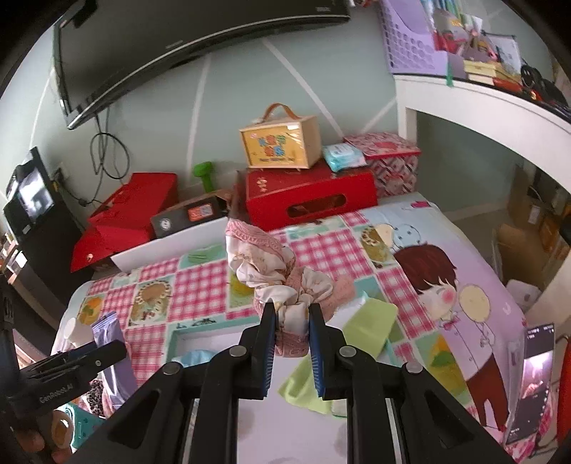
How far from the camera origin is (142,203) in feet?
1.656

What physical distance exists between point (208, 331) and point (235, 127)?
1.958 ft

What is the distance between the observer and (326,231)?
0.413 meters

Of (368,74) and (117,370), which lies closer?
(117,370)

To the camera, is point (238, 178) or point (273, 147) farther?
point (238, 178)

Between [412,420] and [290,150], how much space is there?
571mm

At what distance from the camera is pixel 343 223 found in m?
0.422

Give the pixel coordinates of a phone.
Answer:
[532,378]

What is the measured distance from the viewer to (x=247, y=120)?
587 millimetres

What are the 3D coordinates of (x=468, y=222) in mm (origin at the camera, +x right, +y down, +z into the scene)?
(1011, -164, 923)

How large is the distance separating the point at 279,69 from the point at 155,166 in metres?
0.524

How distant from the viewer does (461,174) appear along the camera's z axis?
0.767 meters

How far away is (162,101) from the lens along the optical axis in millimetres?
486

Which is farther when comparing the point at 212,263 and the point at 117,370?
the point at 212,263

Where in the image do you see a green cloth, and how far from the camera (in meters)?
[372, 324], 0.231 meters

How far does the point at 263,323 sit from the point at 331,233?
0.330m

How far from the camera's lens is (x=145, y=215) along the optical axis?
47.7 centimetres

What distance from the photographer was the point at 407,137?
22.32 inches

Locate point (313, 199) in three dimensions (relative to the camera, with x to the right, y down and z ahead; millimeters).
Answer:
(57, -124, 507)

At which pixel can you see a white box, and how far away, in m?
[221,339], 0.285 m
